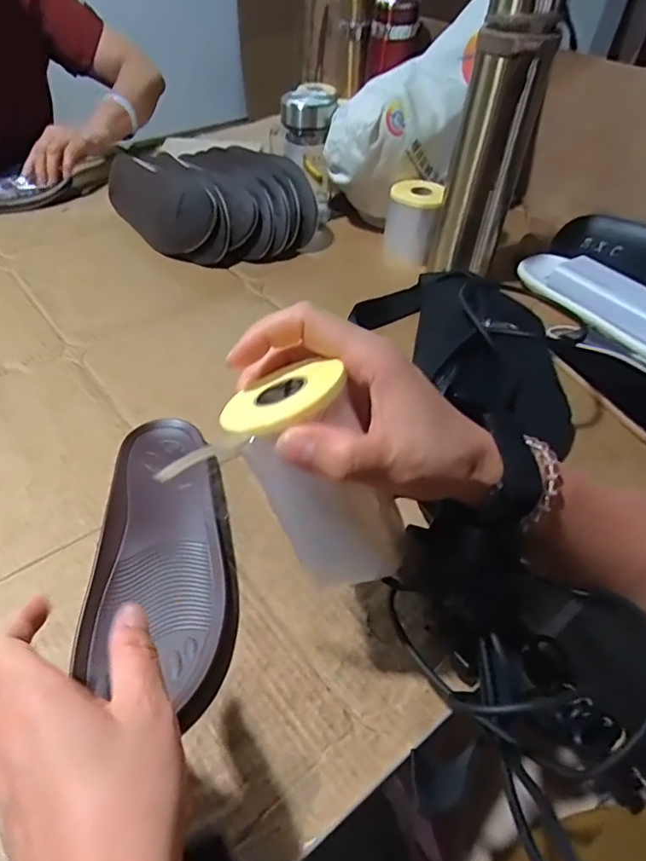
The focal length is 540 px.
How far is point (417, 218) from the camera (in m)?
0.685
